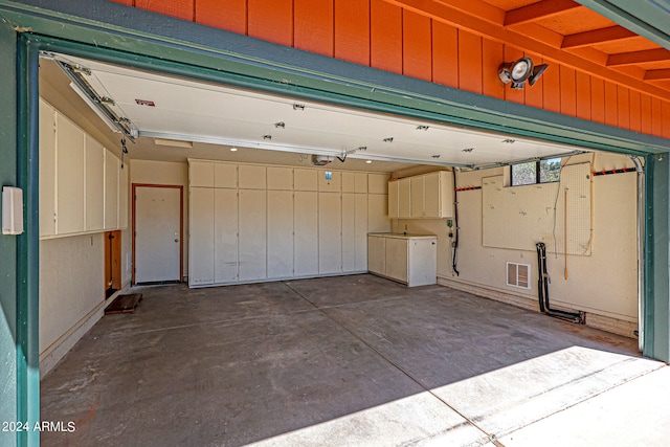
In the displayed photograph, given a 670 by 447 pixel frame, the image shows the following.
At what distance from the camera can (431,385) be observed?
8.35 feet

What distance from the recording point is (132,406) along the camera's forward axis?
2.27m

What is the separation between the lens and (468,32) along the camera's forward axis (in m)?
1.74

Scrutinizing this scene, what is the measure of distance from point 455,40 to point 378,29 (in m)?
0.52

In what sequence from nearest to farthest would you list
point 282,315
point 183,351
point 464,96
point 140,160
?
point 464,96, point 183,351, point 282,315, point 140,160

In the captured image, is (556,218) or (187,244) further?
(187,244)

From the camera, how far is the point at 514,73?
176 cm

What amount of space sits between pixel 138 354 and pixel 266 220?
156 inches

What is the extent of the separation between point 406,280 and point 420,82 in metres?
5.23

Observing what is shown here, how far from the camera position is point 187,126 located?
10.0 feet

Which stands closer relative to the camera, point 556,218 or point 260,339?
point 260,339

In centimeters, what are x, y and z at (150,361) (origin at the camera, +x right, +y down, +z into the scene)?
(-180, 134, 297)

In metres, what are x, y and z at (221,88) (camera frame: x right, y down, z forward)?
(-0.76, -0.91, 2.06)

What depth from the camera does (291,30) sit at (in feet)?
4.19

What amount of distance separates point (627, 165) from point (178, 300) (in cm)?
661

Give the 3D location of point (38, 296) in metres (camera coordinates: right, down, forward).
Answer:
(-1.02, 0.25, 1.05)

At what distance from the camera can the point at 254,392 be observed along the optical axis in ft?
8.12

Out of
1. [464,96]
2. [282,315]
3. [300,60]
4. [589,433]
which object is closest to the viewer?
[300,60]

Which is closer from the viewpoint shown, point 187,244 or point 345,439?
point 345,439

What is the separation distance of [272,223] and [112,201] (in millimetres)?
3167

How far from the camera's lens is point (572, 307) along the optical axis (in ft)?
13.9

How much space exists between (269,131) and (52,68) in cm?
173

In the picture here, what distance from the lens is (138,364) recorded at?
114 inches
